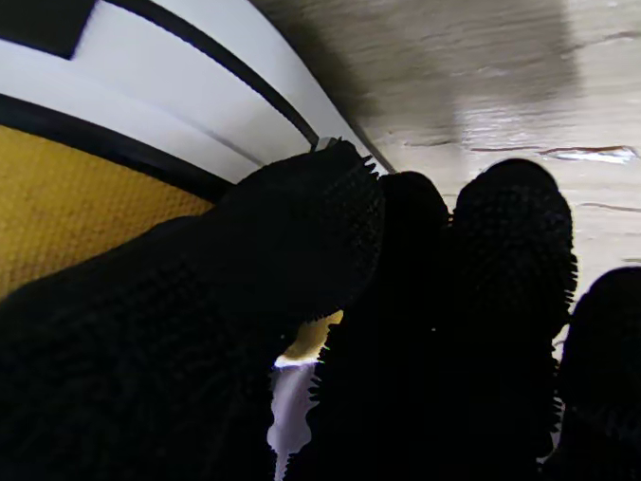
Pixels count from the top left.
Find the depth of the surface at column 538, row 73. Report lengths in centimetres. 9.7
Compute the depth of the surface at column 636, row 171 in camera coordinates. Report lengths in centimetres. 11.9
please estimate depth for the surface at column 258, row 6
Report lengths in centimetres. 10.2
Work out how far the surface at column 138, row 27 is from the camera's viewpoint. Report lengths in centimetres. 8.7
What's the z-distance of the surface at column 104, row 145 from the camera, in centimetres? 8.8
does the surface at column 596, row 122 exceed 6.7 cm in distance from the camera yes
